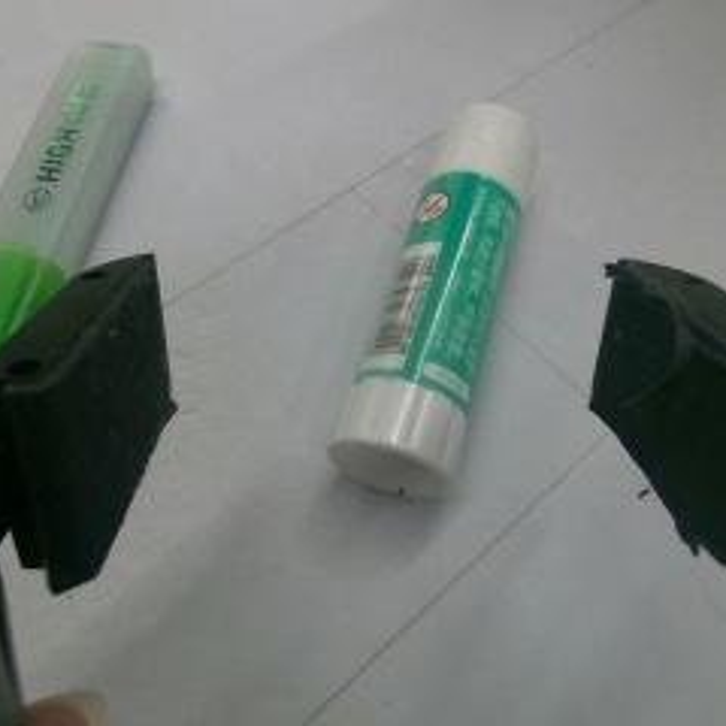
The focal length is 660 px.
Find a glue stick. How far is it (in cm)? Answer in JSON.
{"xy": [403, 421], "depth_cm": 12.1}
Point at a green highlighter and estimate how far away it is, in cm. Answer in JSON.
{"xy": [25, 258], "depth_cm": 15.0}
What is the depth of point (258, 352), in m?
0.15
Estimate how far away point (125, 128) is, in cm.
18.0
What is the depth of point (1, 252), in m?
0.15
